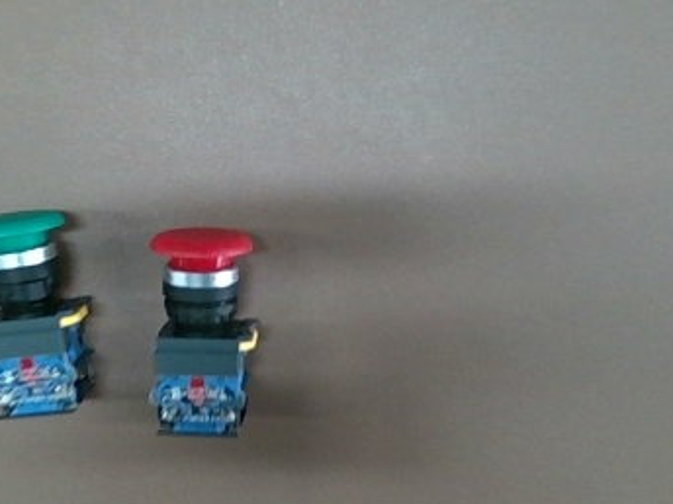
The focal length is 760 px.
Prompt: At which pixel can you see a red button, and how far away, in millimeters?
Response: (198, 331), 286 millimetres

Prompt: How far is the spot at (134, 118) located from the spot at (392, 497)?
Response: around 192 millimetres

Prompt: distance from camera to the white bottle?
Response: no white bottle in view

